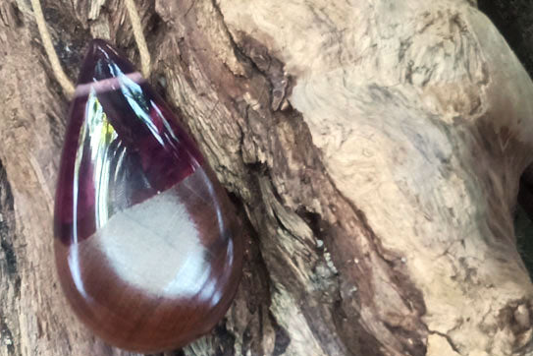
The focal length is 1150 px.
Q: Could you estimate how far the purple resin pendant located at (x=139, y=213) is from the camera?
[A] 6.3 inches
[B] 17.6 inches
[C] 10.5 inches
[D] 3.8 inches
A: [A]
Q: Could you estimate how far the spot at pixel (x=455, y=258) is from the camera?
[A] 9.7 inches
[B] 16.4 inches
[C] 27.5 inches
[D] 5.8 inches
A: [D]
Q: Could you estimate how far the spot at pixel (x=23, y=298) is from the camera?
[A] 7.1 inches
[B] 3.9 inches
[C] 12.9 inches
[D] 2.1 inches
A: [A]
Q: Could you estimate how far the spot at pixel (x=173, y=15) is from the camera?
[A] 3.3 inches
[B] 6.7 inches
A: [B]
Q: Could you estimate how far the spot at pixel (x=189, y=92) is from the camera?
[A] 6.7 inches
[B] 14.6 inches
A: [A]
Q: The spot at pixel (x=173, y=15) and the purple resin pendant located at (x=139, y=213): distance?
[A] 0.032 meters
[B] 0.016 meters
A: [A]
